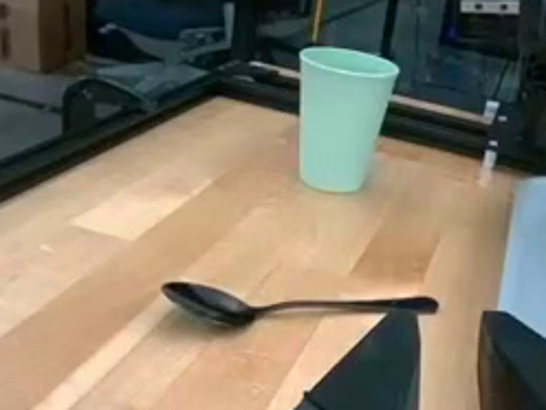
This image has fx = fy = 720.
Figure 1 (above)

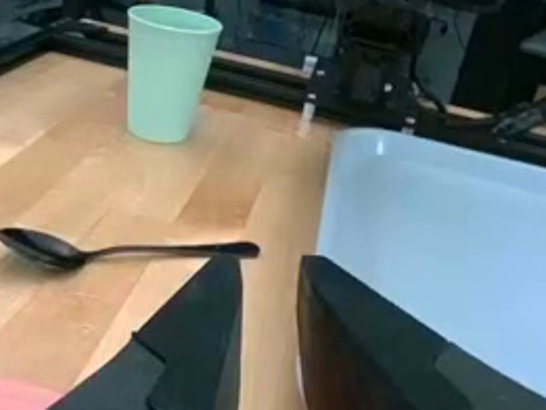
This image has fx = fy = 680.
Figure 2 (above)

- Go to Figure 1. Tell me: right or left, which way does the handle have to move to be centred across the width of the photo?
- left
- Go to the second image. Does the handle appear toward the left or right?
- left
